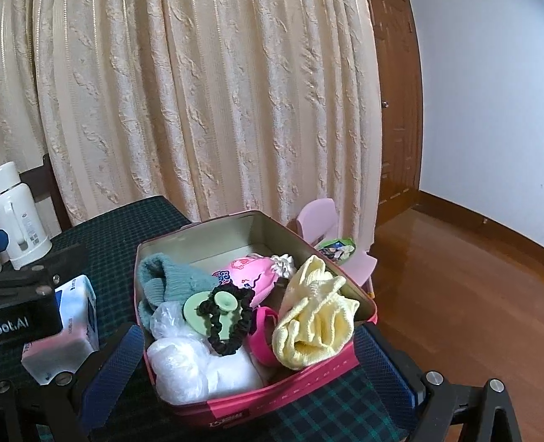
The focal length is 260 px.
sensor-to-black scrunchie distance	7.3 inches
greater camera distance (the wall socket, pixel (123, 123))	wall socket not visible
farthest of pixel (304, 308) and the pink pouch	the pink pouch
yellow cloth (x, y)	(315, 314)
